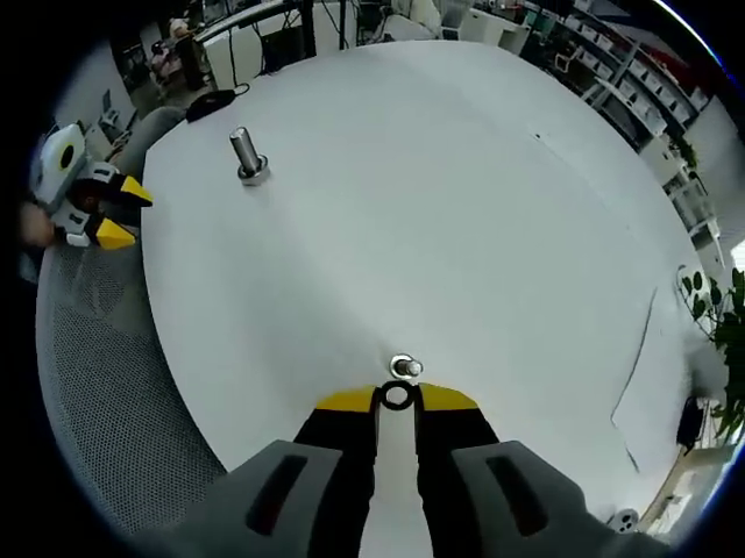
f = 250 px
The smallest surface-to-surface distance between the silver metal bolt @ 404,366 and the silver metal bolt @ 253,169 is 22.1 cm.
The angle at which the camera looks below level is 70 deg.
